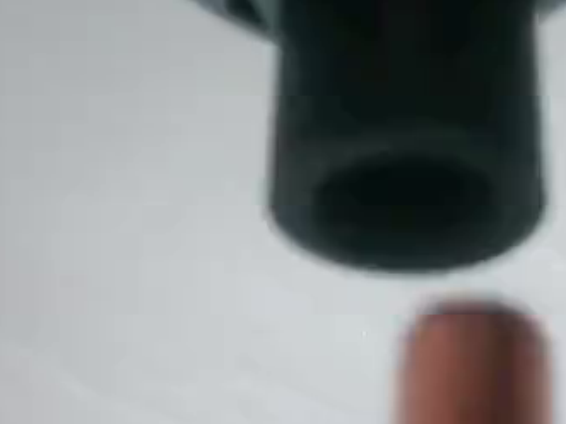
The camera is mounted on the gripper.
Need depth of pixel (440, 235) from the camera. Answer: Roughly 9.3 centimeters.
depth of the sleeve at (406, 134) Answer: Roughly 7.8 centimeters.
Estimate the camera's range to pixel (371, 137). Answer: Roughly 7.9 centimeters.
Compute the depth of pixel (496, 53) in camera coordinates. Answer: Roughly 8.1 centimeters.
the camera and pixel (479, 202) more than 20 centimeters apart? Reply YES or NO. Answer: NO.
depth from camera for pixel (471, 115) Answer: Roughly 7.9 centimeters.
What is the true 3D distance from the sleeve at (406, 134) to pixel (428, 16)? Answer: Roughly 1.3 centimeters.
